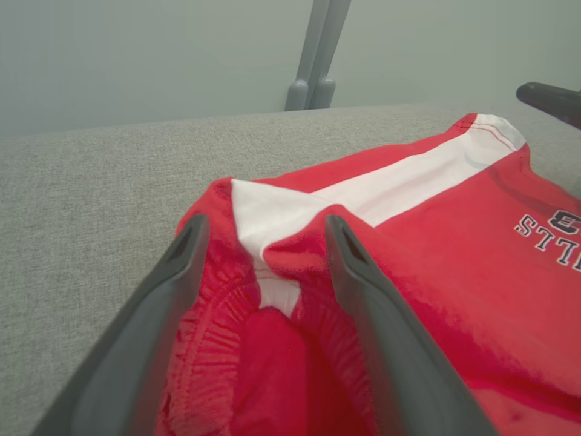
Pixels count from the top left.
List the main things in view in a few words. Red and white garment, grey surface, gripper fingers, grey wall
Could you estimate how far the spot at pixel (397, 91) is from the camera (m)? roughly 0.684m
What is the distance between the camera and the garment near (475, 273) (m)? roughly 0.165m
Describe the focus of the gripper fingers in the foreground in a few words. Blurry and out of focus
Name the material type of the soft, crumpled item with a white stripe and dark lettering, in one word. Fabric
